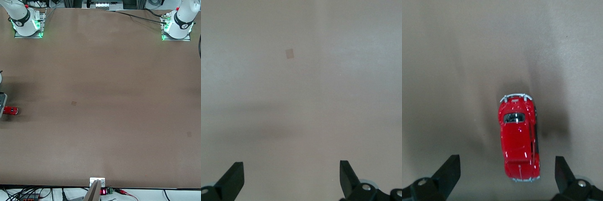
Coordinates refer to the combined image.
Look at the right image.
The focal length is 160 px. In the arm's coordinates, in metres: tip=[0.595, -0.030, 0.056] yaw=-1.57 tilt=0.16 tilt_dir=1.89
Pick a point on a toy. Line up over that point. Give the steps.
Toy: pixel (519, 140)
Where the gripper would land: (513, 150)
Gap right in the picture ≈ 0.007 m
Gap up in the picture ≈ 0.012 m
Picture right, in the arm's axes = (cos(yaw), sin(yaw)) = (cos(-1.57), sin(-1.57)) = (0.001, -1.000)
Picture up, in the arm's axes = (-sin(yaw), cos(yaw)) = (1.000, 0.001)
Move = gap right × picture right + gap up × picture up = 0.007 × (0.001, -1.000) + 0.012 × (1.000, 0.001) = (0.012, -0.007) m
Goal = tip + move = (0.595, -0.030) + (0.012, -0.007) = (0.607, -0.037) m
Distance to move = √(0.012² + (-0.007)²) = 0.014 m
Lined up to begin with (within 0.02 m)? 0.014 < 0.02, so yes
